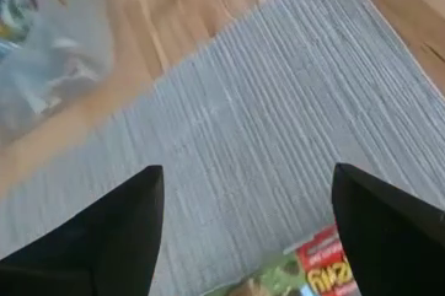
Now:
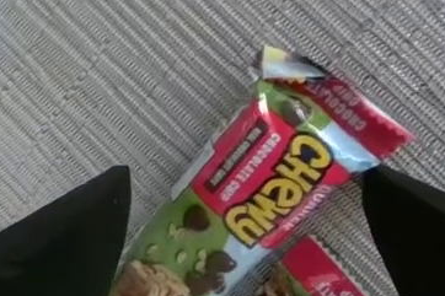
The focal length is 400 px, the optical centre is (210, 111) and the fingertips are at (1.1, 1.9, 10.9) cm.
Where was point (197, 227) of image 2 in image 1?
[291, 273]
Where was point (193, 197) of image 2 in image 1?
[295, 256]
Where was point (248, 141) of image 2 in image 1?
[332, 239]
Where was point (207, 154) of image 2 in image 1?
[308, 239]
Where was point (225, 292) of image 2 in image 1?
out of view
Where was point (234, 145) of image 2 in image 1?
[324, 238]
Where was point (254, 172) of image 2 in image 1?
[331, 255]
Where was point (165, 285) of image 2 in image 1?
out of view
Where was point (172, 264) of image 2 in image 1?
[270, 288]
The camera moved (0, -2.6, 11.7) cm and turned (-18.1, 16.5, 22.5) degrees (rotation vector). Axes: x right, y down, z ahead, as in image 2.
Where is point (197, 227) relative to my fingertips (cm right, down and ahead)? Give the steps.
In image 1: (291, 273)
Lens distortion: small
Without the rotation = (291, 273) rotated by (18.1, -16.5, -22.5) degrees = (202, 121)
Disparity in y = 121 - 227 = -106 px
Pixels from centre = 121 - 111 = 10 px
Depth = (focal length × move down - pixels from centre × move ahead) / disparity = (400 × (-2.6) - 10 × 11.7) / (-106) = (-1040 - 117) / (-106) = -1157 / (-106) = 10.9 cm
Right of the camera = (x - centre x) × depth / focal length = (197 - 210) × 10.9 / 400 = -0.4 cm
Down from the camera = (y - centre y) × depth / focal length = (227 - 111) × 10.9 / 400 = 3.2 cm
From the fingertips = (right, down, depth) - fingertips = (-0.4, 3.2, 10.9) - (1.1, 1.9, 10.9) = (-1.5, 1.3, 0.0) cm
Between the fingers? maybe
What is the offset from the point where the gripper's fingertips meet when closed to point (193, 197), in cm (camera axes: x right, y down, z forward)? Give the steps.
In image 1: (295, 256)
Lens distortion: small
Without the rotation = (295, 256) rotated by (18.1, -16.5, -22.5) degrees = (200, 106)
Disparity in y = 106 - 197 = -91 px
Pixels from centre = 106 - 111 = -5 px
Depth = (focal length × move down - pixels from centre × move ahead) / disparity = (400 × (-2.6) - (-5) × 11.7) / (-91) = (-1040 - (-58.5)) / (-91) = -981.5 / (-91) = 10.8 cm
Right of the camera = (x - centre x) × depth / focal length = (193 - 210) × 10.8 / 400 = -0.5 cm
Down from the camera = (y - centre y) × depth / focal length = (197 - 111) × 10.8 / 400 = 2.3 cm
From the fingertips = (right, down, depth) - fingertips = (-0.5, 2.3, 10.8) - (1.1, 1.9, 10.9) = (-1.6, 0.4, -0.1) cm
Between the fingers? yes
